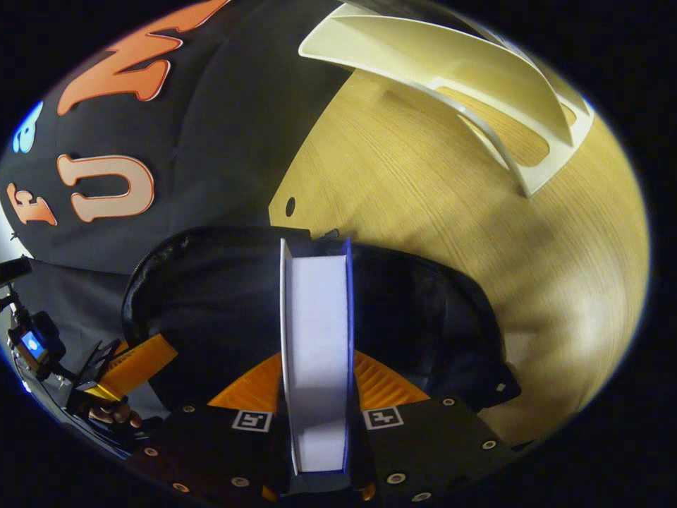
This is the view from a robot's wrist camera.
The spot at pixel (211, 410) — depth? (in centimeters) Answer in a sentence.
From where the picture was taken, the spot at pixel (211, 410) is about 6 centimeters away.
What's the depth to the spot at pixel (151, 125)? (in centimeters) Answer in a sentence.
The camera sees the spot at pixel (151, 125) at a depth of 29 centimeters.
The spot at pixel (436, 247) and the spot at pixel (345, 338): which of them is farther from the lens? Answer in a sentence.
Of the spot at pixel (436, 247) and the spot at pixel (345, 338), the more distant from the viewpoint is the spot at pixel (436, 247).
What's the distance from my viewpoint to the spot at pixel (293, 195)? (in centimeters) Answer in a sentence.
From the viewpoint of this photo, the spot at pixel (293, 195) is 57 centimeters away.
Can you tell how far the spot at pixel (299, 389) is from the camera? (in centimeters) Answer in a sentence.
Measured from the camera, the spot at pixel (299, 389) is 10 centimeters away.
